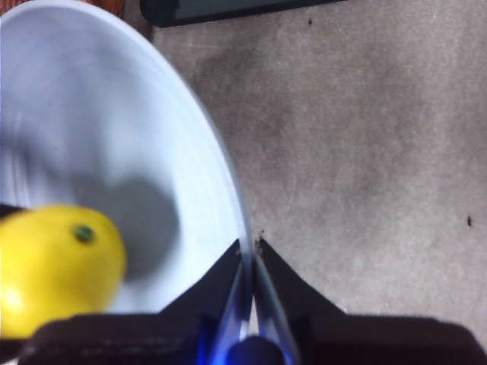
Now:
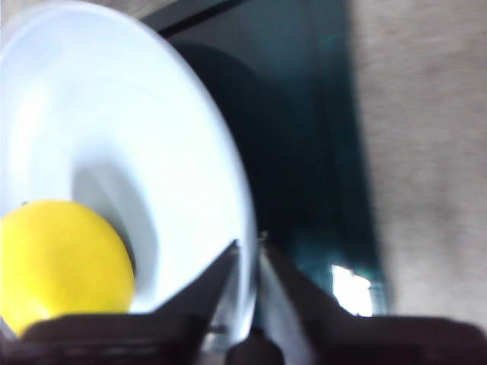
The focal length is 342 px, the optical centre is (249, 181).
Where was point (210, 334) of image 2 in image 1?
on the gripper
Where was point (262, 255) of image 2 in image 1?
on the gripper
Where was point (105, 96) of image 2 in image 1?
out of view
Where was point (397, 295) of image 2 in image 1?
out of view
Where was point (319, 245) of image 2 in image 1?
out of view
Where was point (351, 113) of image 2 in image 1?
out of view
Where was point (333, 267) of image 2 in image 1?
out of view
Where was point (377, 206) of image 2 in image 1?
out of view
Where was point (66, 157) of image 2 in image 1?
out of view
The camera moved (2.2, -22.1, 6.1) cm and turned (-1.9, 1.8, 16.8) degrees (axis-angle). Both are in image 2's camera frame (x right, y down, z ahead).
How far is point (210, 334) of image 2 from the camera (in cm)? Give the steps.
In image 1: it moves with the camera, so can't triangulate
Depth by eye ≈ 7.9 cm
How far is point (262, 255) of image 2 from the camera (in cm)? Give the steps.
In image 1: it moves with the camera, so can't triangulate
Depth by eye ≈ 11.6 cm
